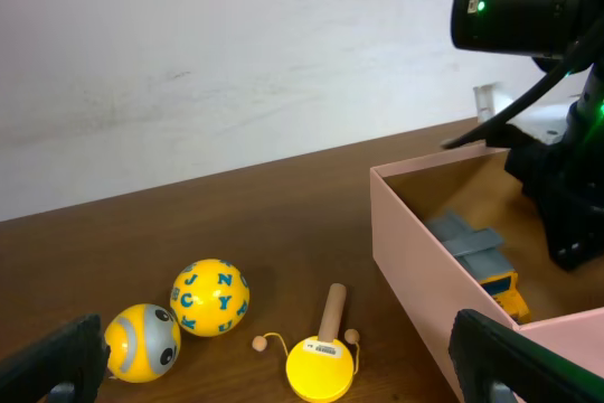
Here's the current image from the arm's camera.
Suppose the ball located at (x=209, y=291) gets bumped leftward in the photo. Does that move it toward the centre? no
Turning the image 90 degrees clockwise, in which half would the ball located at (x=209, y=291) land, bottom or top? top
